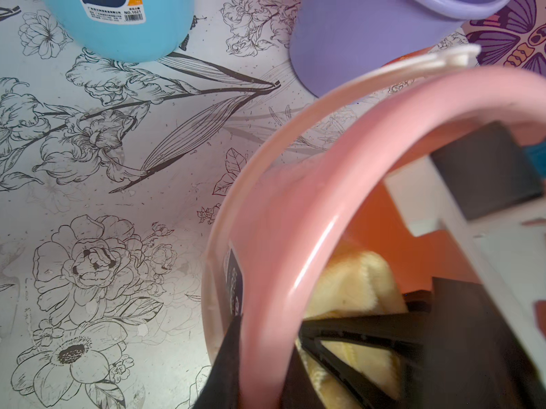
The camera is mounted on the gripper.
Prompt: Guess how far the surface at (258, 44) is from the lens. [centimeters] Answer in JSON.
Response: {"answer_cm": 35.2}

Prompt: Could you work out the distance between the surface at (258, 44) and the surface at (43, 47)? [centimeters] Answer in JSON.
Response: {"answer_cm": 28.0}

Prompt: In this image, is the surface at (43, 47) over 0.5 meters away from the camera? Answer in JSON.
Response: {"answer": false}

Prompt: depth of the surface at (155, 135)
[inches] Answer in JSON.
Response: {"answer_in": 11.1}

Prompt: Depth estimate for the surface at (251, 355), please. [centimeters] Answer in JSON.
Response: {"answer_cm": 6.4}

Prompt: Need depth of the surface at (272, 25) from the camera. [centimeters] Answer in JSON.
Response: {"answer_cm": 36.6}

